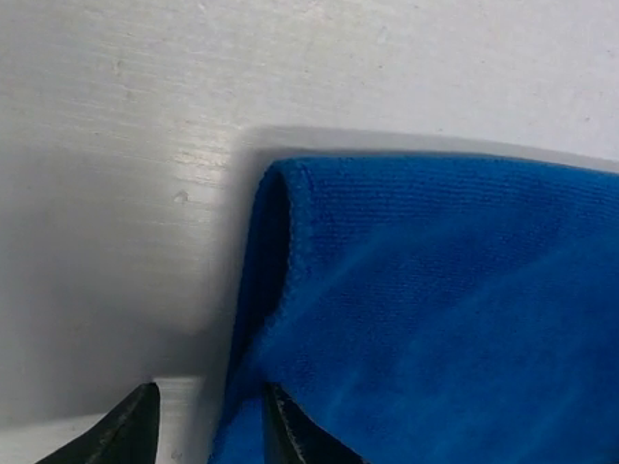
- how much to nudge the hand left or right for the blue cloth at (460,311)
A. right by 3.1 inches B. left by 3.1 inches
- A
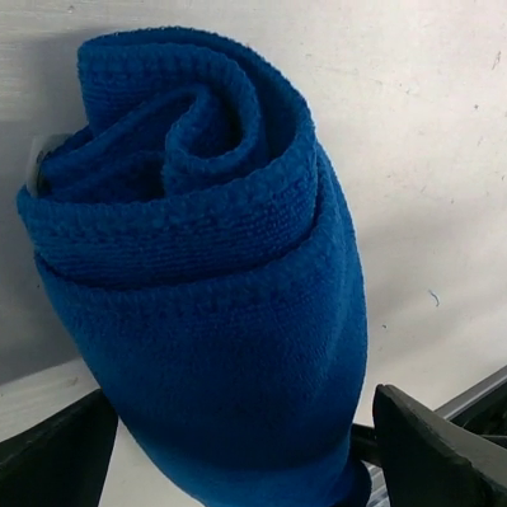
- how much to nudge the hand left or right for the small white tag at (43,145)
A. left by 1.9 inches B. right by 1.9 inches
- A
